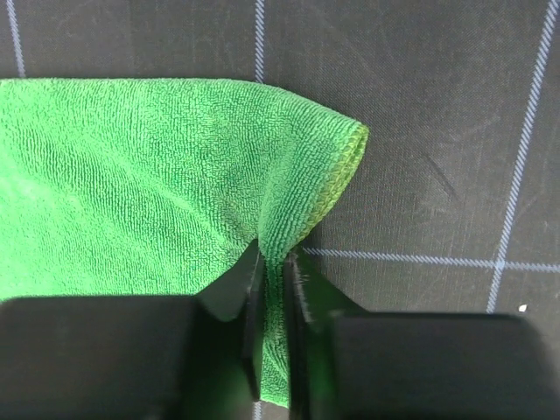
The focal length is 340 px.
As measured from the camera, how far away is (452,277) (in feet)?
0.487

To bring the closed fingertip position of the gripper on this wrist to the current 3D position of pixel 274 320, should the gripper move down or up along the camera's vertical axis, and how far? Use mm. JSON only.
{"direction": "down", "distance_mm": 23}

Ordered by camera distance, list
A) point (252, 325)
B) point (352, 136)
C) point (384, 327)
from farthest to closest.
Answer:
point (352, 136) > point (252, 325) > point (384, 327)

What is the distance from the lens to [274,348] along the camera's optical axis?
12.7 cm

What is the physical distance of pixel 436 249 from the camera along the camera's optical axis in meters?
0.146

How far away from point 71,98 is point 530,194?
0.193 meters

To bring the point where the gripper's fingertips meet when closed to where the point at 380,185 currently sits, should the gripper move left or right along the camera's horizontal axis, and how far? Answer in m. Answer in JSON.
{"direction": "right", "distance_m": 0.044}

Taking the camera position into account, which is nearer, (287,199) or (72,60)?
(287,199)

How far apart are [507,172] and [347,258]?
0.073 metres

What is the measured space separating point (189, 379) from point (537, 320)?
0.167 meters

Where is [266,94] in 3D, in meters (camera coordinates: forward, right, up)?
(0.133, -0.006, 0.044)

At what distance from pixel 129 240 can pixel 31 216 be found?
0.169 ft

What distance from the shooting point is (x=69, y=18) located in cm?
14.4

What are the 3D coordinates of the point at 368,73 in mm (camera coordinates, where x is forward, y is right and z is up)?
(133, 34, 53)

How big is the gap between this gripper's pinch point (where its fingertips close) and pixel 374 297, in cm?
5.1

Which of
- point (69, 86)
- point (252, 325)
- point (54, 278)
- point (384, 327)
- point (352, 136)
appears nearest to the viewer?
point (384, 327)

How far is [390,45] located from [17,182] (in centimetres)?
17.3

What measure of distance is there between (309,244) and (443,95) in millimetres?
81

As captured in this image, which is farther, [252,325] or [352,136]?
[352,136]

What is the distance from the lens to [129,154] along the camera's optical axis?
14.4 centimetres

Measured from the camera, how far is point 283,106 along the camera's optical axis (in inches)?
5.10

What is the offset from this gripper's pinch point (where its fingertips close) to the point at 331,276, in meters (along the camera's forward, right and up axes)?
(0.007, 0.026, -0.012)

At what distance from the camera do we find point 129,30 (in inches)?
5.57

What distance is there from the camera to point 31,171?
0.502 feet

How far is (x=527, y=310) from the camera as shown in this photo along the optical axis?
0.147 m

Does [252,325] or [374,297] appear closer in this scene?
[252,325]

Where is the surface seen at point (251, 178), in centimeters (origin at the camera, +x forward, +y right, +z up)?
(13.8, -1.2, 1.3)
